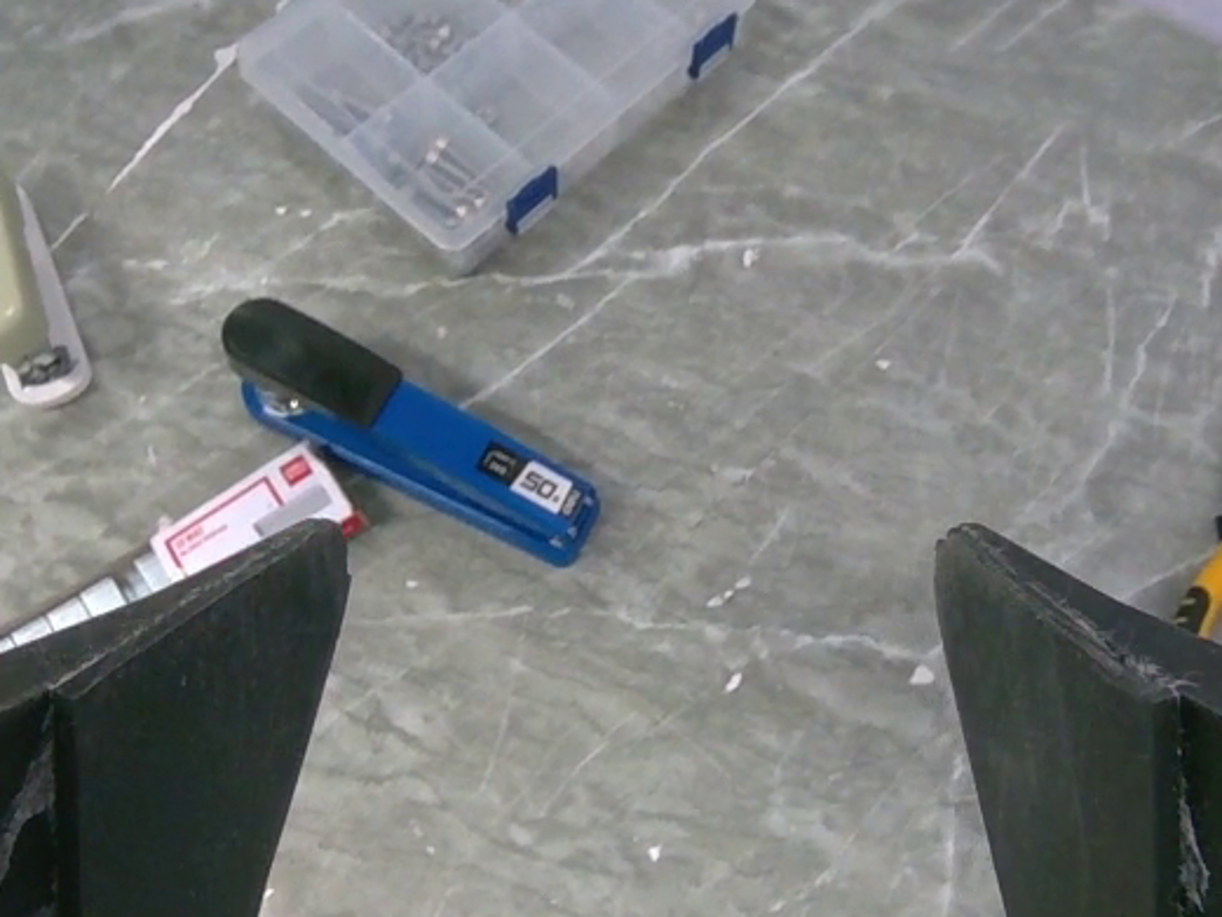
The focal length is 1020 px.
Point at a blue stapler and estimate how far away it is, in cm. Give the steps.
Pixel: (327, 390)
Opposite edges: (223, 337), (589, 529)
Apparent size = sqrt((589 - 223)**2 + (529 - 337)**2) = 413 px
Real size ~ 14.8 cm
Depth = focal length * real size / apparent size = 1020 * 14.8 / 413 = 36.6 cm
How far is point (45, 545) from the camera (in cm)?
38.3
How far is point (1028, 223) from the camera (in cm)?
48.6
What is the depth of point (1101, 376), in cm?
45.9
